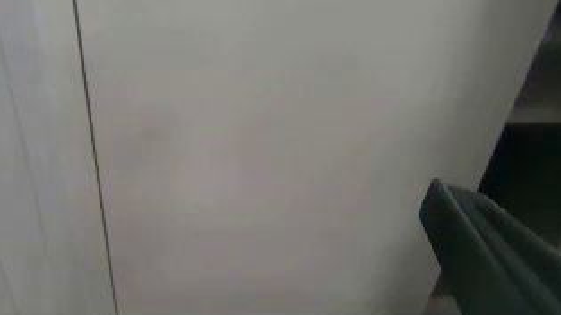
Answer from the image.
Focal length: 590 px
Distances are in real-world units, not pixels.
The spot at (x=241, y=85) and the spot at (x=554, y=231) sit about 0.412 m from each other.
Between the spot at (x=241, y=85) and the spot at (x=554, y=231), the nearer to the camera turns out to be the spot at (x=241, y=85).
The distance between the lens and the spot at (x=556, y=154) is 0.638 m.
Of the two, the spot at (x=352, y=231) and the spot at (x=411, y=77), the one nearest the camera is the spot at (x=411, y=77).
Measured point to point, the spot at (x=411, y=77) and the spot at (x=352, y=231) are 0.197 m apart.
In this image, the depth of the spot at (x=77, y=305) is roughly 0.634 m.
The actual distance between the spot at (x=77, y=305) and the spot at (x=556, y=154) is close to 0.525 m.
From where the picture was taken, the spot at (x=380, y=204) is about 0.655 m away.
